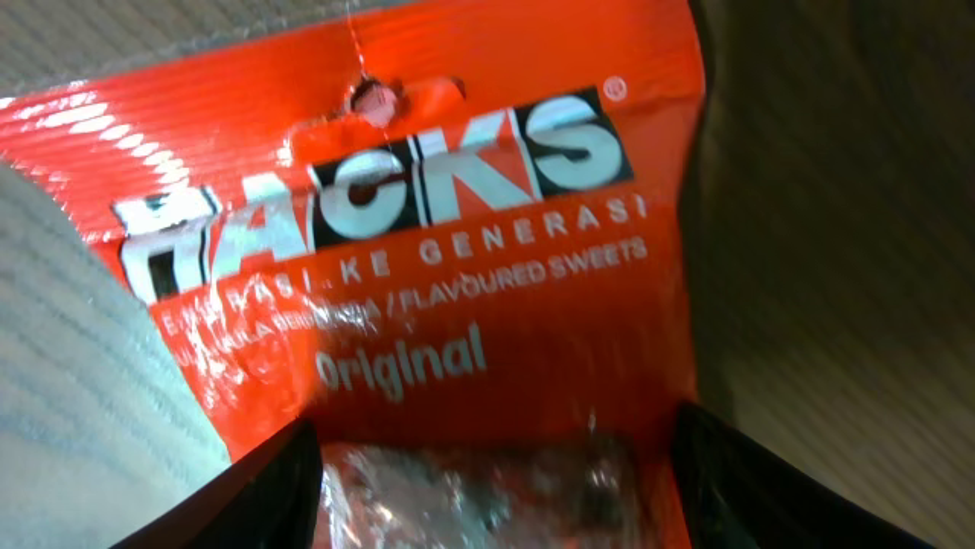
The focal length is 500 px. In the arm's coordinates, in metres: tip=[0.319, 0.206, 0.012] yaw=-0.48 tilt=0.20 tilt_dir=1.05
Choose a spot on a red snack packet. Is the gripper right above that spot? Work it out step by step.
Red snack packet: at (401, 266)
Going straight down, the gripper lands at: (482, 454)
Offset right in the picture ≈ -0.013 m
Offset up in the picture ≈ 0.038 m
Picture right, in the arm's axes = (cos(yaw), sin(yaw)) = (cos(-0.48), sin(-0.48)) = (0.887, -0.462)
Picture up, in the arm's axes = (-sin(yaw), cos(yaw)) = (0.462, 0.887)
Move = offset right · picture right + offset up · picture up = -0.013 · (0.887, -0.462) + 0.038 · (0.462, 0.887) = (0.006, 0.040) m
Target = tip + move = (0.319, 0.206) + (0.006, 0.040) = (0.325, 0.246) m
Distance to move = √(0.006² + 0.040²) = 0.040 m
Lined up (within 0.02 m)? 0.040 ≥ 0.02, so no
